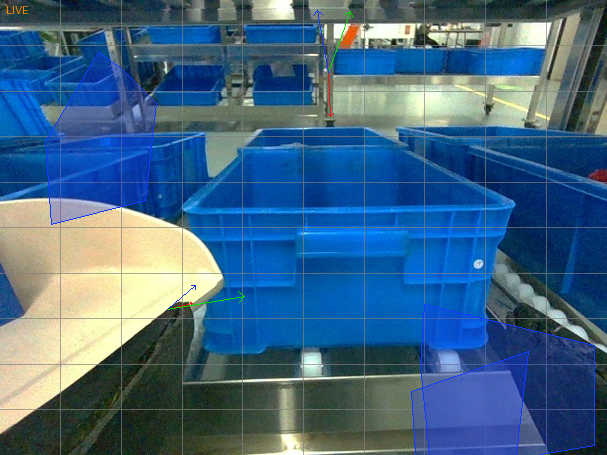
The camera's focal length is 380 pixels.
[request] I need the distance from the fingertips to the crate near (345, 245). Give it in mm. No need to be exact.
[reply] 245 millimeters.
